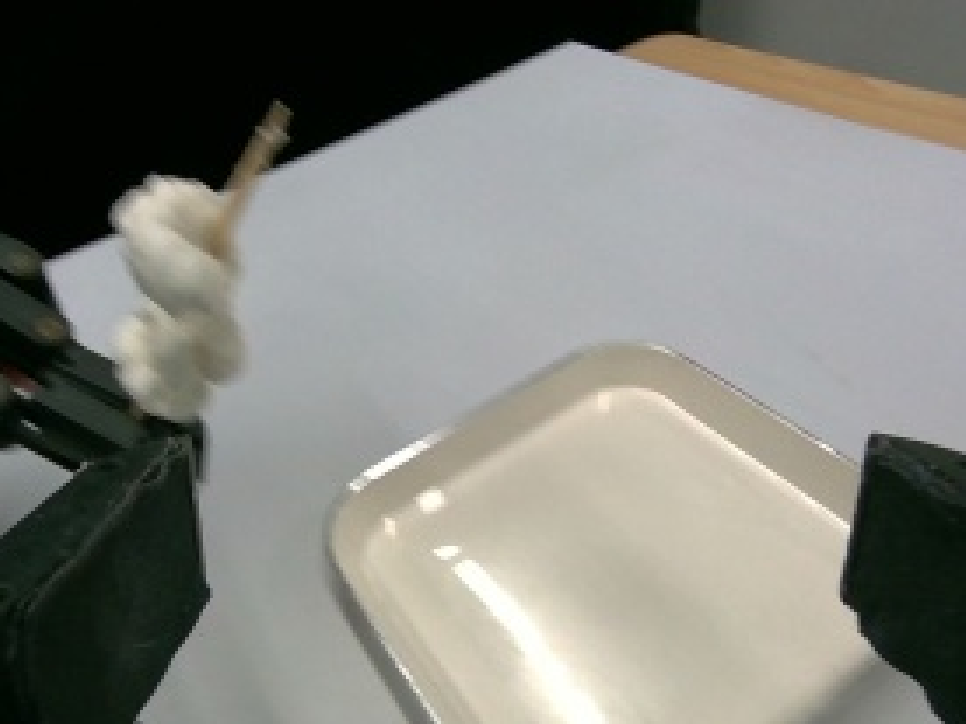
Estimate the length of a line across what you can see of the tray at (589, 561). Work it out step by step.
True span ≈ 14.9 cm
Edge pixels: (429, 712), (842, 455)
Span in pixels = √((842 − 429)² + (712 − 455)²) = 486 px
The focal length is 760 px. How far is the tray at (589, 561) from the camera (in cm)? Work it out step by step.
Depth = focal length × true span ÷ span in pixels = 760 × 14.9 ÷ 486 = 23.3 cm
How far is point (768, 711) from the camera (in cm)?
20.1
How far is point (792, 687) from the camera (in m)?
0.204
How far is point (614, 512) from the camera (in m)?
0.259
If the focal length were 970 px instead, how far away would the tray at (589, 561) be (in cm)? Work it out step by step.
Depth = focal length × true span ÷ span in pixels = 970 × 14.9 ÷ 486 = 29.7 cm
